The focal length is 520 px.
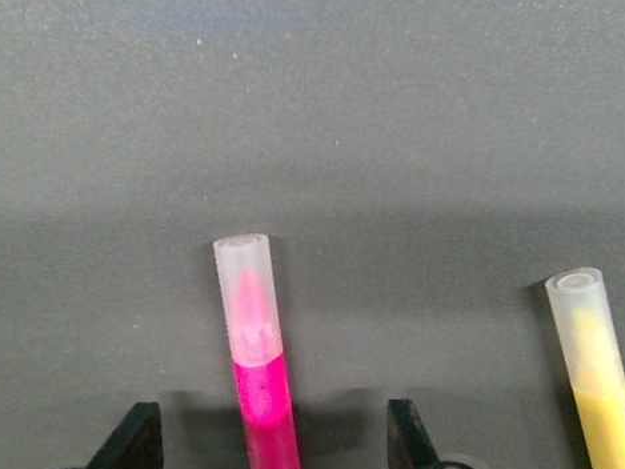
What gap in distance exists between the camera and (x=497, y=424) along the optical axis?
16.4cm

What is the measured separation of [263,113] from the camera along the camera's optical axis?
0.14 metres

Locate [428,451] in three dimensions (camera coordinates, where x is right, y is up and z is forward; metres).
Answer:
(0.028, -0.052, 0.123)

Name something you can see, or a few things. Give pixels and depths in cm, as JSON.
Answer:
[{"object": "pink marker", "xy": [261, 404], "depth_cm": 14.7}]

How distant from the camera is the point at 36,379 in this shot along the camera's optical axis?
0.16 meters

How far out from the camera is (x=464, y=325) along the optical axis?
6.17 inches

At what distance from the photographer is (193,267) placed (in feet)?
0.50

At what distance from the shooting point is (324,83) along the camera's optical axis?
140mm

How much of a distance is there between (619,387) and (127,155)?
160 mm

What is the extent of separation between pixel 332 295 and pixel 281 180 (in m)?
0.04

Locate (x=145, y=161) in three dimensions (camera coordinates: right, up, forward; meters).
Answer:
(-0.047, 0.020, 0.144)

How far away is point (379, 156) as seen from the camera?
14.5cm

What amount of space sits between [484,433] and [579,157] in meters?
0.09

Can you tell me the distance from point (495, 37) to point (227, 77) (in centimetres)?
7.2

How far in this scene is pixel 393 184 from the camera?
14.7 cm
